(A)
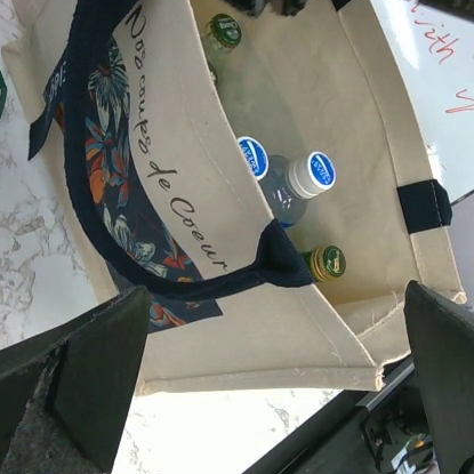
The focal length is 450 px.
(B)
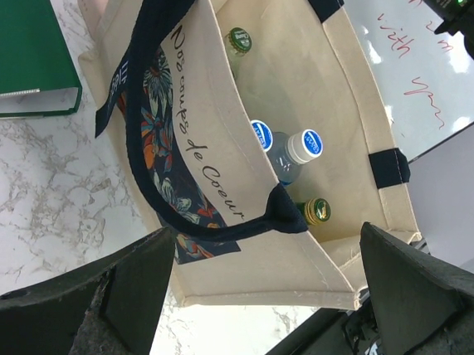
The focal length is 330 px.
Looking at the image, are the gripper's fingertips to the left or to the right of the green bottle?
left
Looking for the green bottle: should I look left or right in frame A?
right
